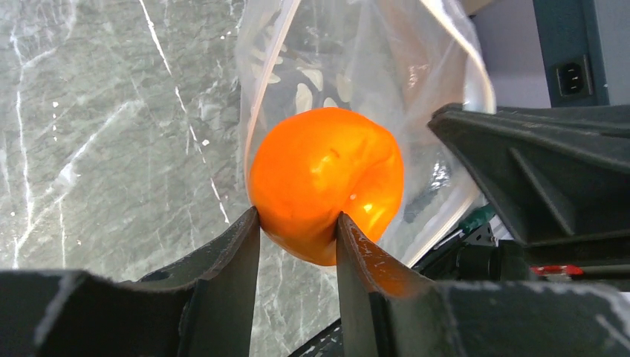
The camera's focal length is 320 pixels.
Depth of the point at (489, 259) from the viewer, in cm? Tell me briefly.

Relative to the camera, the point at (489, 259) sits at a depth of 47.1 centimetres.

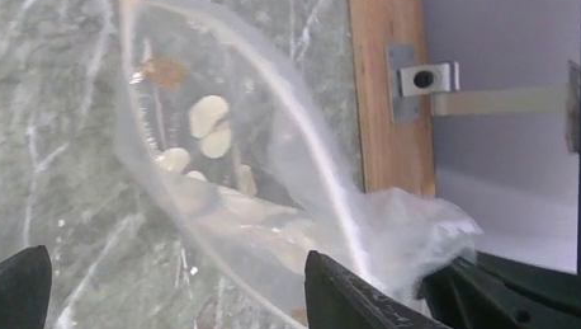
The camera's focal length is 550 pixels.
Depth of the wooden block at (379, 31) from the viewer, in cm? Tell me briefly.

Relative to the camera, the wooden block at (379, 31) sits at a depth of 71.5 centimetres.

